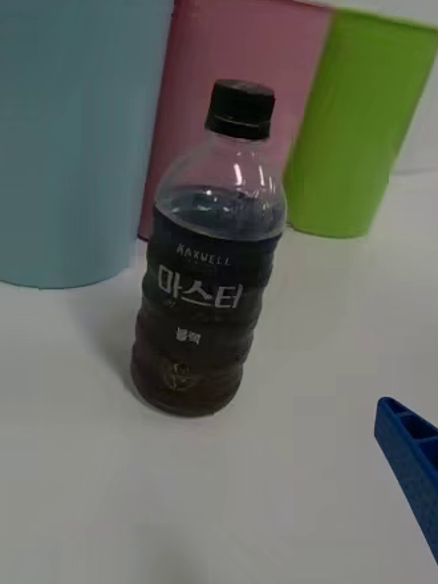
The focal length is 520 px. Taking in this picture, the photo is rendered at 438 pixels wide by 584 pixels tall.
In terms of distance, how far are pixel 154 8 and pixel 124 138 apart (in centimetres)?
8.6

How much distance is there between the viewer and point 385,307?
0.474 metres

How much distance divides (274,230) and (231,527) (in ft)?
0.463

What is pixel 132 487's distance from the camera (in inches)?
10.03

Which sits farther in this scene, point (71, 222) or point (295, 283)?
point (295, 283)

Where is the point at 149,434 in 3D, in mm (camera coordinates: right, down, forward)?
(-39, 78, 289)

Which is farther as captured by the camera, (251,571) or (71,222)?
(71,222)

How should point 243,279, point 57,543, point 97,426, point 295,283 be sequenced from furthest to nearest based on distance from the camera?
point 295,283 → point 97,426 → point 243,279 → point 57,543

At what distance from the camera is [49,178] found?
1.139ft

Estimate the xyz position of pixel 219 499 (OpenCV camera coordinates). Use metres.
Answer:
(0.000, 0.101, 0.258)

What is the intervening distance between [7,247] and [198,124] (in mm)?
181

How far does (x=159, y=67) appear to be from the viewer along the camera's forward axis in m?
0.365

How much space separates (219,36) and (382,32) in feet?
0.584

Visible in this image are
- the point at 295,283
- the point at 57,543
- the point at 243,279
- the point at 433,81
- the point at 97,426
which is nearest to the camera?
the point at 57,543

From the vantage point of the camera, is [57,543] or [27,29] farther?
[27,29]

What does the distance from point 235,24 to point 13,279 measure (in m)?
0.254

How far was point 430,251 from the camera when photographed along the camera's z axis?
0.612 m

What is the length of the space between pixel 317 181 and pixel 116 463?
38.7 cm

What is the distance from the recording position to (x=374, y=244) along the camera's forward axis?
597mm

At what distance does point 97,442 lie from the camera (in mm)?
277

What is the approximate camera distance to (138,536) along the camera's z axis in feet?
0.761

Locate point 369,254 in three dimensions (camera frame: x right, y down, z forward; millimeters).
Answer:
(162, -41, 572)

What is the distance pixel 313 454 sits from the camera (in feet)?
0.974
